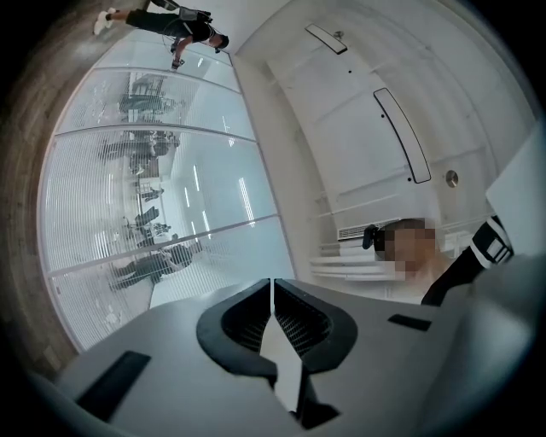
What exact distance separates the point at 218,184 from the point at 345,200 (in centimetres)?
174.3

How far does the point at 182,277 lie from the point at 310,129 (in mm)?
2566

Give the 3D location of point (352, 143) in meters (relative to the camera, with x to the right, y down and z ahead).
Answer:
(1.154, -1.080, 1.560)

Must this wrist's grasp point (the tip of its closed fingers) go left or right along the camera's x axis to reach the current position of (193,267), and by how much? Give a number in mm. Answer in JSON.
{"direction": "left", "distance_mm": 588}

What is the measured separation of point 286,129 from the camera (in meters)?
2.000

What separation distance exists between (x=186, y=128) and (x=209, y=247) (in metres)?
1.097

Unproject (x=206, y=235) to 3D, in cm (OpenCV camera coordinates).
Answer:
(-52.2, 13.5, 92.6)

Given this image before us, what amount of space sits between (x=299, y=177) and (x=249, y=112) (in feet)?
4.033

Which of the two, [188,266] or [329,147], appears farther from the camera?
[329,147]

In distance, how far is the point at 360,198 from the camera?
5.467 feet

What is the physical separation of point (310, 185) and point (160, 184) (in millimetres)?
2026

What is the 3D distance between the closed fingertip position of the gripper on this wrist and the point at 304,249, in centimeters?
171.9

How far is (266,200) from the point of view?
1.433 meters

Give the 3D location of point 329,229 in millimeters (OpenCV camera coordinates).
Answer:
(931, 191, 2037)

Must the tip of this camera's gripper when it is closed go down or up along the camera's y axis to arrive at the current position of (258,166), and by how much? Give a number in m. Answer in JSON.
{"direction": "up", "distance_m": 0.662}

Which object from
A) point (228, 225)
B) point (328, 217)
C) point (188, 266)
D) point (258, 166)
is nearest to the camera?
point (188, 266)

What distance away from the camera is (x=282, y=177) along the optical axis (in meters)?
1.691

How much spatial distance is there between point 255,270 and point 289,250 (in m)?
0.523

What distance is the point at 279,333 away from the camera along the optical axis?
111.3 cm

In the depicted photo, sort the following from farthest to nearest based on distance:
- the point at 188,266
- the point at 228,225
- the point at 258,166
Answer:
1. the point at 258,166
2. the point at 228,225
3. the point at 188,266

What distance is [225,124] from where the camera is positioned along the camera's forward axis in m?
1.214

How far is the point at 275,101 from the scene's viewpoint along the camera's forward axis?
192.1cm

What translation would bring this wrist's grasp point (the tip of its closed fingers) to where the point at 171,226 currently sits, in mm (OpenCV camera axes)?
(-727, 9, 656)

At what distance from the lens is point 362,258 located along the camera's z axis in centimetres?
132.4

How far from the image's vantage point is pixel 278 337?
1094mm

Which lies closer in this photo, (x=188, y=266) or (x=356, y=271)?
(x=188, y=266)

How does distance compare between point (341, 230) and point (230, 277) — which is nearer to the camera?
point (230, 277)
